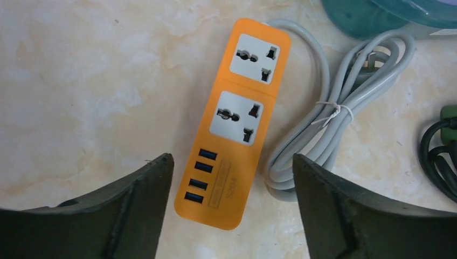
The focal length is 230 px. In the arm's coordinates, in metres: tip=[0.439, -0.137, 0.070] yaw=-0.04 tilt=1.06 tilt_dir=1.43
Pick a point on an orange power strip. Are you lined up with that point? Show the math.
Orange power strip: at (216, 183)
Going straight down, the gripper lands at: (227, 161)
Error right in the image ≈ -0.007 m
Error up in the image ≈ -0.015 m
Image right, in the arm's axes = (cos(yaw), sin(yaw)) = (cos(-0.04), sin(-0.04)) = (0.999, -0.040)
Image up, in the arm's axes = (-sin(yaw), cos(yaw)) = (0.040, 0.999)
Move = error right · image right + error up · image up = -0.007 · (0.999, -0.040) + (-0.015) · (0.040, 0.999) = (-0.008, -0.015) m
Target = tip + move = (0.439, -0.137) + (-0.008, -0.015) = (0.431, -0.152) m
Length of the move = √((-0.008)² + (-0.015)²) = 0.017 m
Lined up (within 0.02 m)? 0.017 < 0.02, so yes
